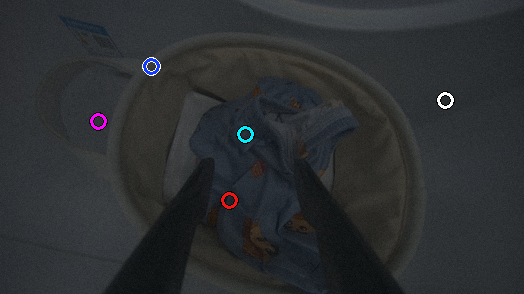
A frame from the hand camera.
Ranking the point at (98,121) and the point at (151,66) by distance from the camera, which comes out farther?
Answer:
the point at (98,121)
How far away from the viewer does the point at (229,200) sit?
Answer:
around 20.7 cm
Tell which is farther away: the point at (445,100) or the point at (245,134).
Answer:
the point at (445,100)
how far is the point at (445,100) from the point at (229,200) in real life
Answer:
around 32.9 cm
